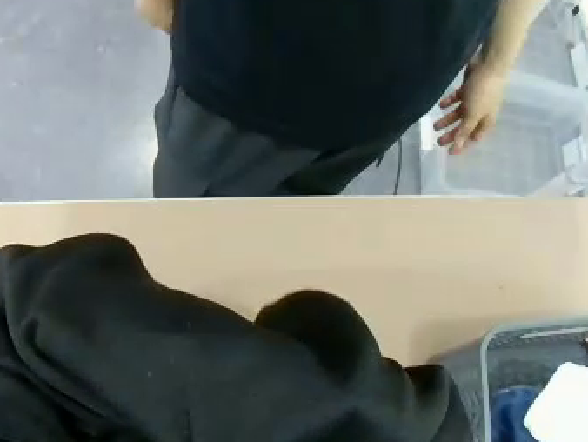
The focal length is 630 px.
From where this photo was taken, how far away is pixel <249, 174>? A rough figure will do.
77 centimeters.
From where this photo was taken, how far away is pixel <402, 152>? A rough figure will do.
166 centimeters.
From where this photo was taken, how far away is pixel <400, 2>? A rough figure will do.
50 centimeters.
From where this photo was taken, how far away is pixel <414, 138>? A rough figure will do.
167 centimeters.
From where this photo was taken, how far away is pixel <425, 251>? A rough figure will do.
61 centimeters.
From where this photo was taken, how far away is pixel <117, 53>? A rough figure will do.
157 centimeters.
